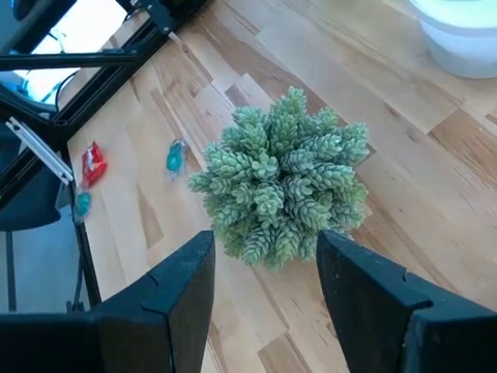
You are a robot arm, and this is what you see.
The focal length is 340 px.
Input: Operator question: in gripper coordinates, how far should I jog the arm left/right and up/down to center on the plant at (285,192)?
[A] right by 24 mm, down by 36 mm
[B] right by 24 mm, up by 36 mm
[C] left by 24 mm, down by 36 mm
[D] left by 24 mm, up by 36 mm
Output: [A]
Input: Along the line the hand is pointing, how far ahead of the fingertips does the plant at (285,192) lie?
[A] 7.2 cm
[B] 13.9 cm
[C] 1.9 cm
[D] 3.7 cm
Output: [B]
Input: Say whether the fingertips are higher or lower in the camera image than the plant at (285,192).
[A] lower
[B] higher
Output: [A]
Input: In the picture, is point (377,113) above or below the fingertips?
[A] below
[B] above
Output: [B]
